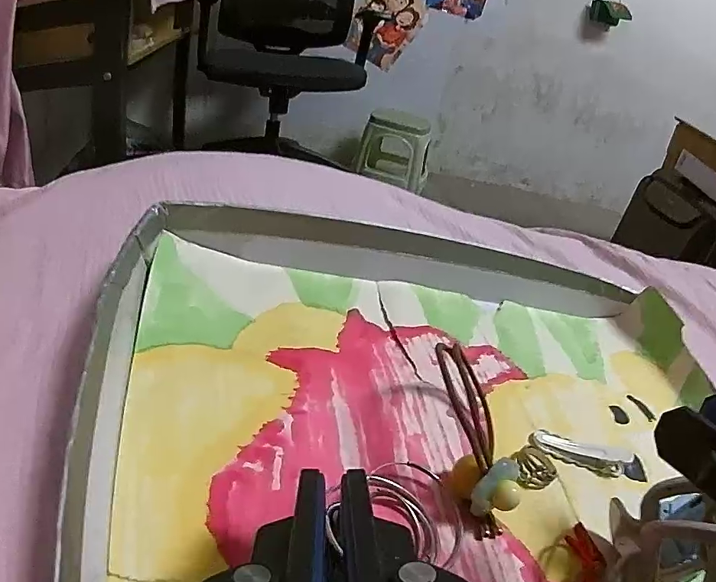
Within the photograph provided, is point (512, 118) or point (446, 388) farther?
point (512, 118)

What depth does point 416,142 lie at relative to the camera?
1741mm

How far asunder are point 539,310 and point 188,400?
0.770ft

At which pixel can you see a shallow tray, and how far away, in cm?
(112, 321), 15.5 cm

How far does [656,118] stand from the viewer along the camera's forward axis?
7.031 ft

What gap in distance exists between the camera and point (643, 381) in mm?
276

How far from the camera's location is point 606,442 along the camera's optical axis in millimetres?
215

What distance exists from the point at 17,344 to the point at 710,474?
0.856 feet

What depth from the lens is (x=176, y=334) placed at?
18.7cm

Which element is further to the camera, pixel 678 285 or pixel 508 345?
pixel 678 285

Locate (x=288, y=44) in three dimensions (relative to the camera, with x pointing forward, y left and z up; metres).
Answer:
(1.557, 0.236, 0.918)

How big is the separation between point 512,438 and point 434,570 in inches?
5.41

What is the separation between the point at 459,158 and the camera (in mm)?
2151

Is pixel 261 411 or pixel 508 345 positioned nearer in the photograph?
pixel 261 411

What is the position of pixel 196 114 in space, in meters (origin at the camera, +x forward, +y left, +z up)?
(1.775, 0.644, 0.750)

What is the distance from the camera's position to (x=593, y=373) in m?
0.27

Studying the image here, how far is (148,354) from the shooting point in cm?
17.4

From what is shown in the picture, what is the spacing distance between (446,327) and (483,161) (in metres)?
2.11
